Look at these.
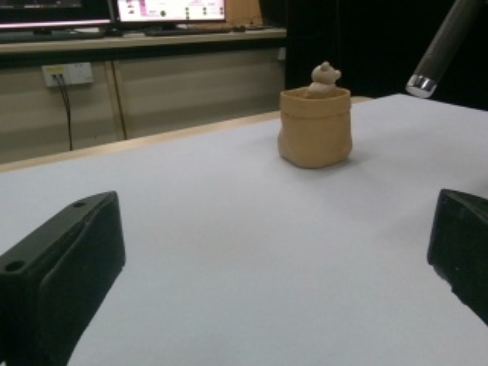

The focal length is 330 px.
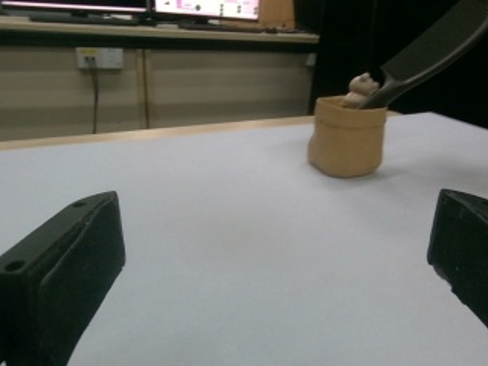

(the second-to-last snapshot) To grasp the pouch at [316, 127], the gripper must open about 7.6 centimetres.
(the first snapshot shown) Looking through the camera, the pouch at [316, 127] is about 34.4 centimetres away.
